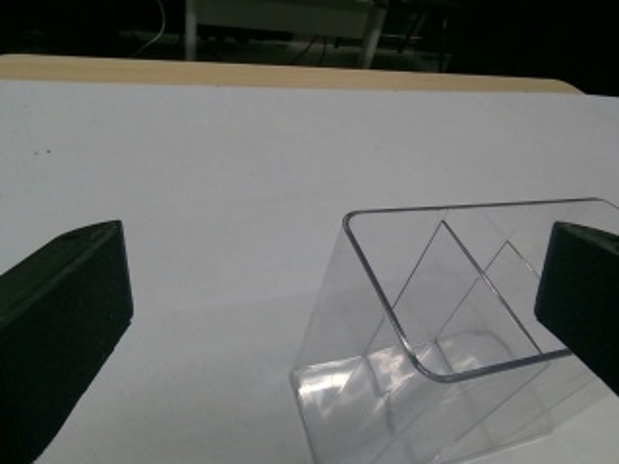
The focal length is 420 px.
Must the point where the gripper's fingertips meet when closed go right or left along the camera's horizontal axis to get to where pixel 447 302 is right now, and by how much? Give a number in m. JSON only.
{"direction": "right", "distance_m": 0.054}

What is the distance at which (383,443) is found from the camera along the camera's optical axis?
0.137 meters

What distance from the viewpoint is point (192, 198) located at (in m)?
0.279

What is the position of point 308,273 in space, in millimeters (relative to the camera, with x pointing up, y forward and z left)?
(-25, 252, 1)

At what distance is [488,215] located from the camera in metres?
0.162

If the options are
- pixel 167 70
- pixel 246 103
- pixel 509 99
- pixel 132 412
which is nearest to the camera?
pixel 132 412

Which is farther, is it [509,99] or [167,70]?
[509,99]

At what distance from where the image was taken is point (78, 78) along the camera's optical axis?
1.286ft

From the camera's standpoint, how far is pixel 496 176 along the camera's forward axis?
0.378 metres

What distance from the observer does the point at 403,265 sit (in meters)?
0.167

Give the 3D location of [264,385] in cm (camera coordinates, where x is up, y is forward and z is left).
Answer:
(-7.2, 19.7, 2.1)

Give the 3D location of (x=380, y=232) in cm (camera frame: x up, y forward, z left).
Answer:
(0.0, 14.9, -2.5)

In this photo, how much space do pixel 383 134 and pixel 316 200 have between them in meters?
0.130

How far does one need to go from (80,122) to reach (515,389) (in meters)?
0.326

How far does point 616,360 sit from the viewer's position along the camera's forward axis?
78 mm

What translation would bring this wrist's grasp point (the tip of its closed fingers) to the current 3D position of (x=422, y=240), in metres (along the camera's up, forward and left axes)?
(-0.001, 0.048, -0.034)

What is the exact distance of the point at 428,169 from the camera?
0.363 m

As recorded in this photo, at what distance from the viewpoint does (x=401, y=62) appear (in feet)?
7.045

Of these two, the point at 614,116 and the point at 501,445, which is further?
the point at 614,116

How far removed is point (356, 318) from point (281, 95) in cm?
32.0

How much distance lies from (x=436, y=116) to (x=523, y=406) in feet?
1.151

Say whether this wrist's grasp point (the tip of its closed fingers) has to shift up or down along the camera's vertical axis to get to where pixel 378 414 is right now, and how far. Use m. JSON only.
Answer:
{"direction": "down", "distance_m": 0.054}

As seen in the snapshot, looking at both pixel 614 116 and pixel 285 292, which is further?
pixel 614 116

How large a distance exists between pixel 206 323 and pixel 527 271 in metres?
0.153

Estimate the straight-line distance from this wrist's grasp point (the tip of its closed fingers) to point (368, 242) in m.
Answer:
0.041

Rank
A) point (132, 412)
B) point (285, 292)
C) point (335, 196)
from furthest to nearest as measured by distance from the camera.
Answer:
point (335, 196) > point (285, 292) > point (132, 412)

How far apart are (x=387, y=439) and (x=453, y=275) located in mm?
72
